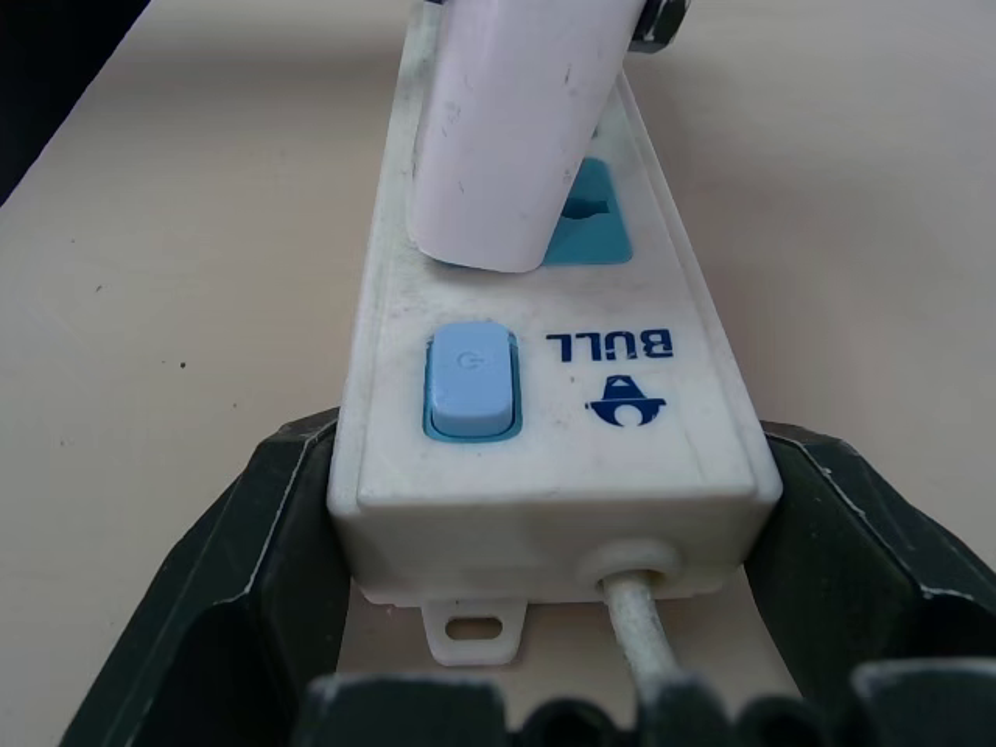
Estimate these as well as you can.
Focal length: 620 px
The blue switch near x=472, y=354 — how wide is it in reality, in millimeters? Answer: 11 mm
